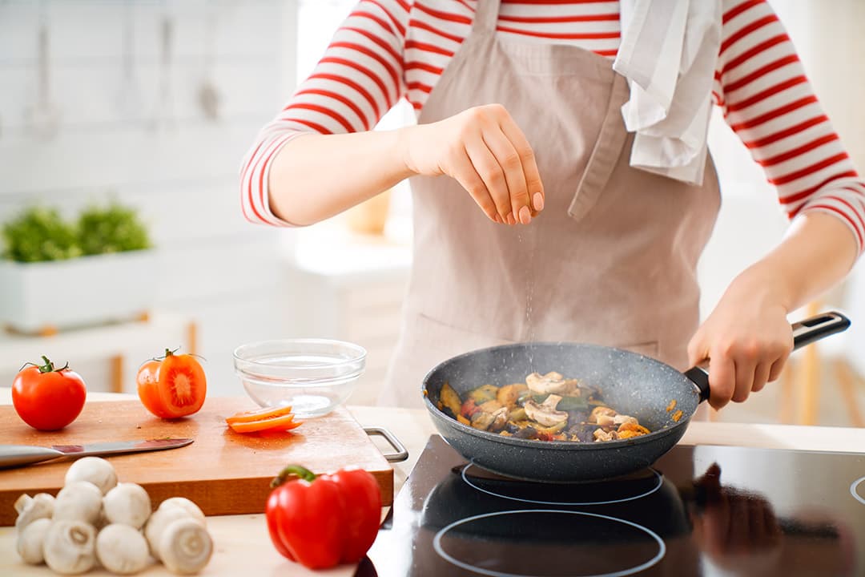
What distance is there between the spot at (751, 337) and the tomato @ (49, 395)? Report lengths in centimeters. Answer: 68
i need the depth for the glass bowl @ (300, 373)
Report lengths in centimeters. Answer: 153
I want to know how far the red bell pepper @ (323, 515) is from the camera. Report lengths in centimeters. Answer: 121
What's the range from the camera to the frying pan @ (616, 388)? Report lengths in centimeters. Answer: 155
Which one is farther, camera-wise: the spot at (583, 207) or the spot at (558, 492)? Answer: spot at (583, 207)
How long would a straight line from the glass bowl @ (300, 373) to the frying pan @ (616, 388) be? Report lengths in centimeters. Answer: 32
